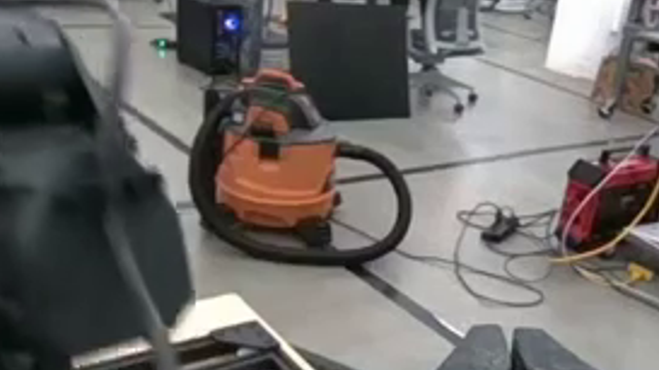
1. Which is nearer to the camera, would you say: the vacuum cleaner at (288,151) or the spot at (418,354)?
The spot at (418,354)
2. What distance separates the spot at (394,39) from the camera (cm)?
Approximately 498.0 centimeters
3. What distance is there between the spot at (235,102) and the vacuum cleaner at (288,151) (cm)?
Approximately 35.0 centimeters
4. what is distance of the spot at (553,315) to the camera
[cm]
Approximately 323.5 centimeters
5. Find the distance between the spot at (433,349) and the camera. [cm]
Approximately 293.7 centimeters
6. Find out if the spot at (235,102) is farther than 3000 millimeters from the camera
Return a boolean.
True
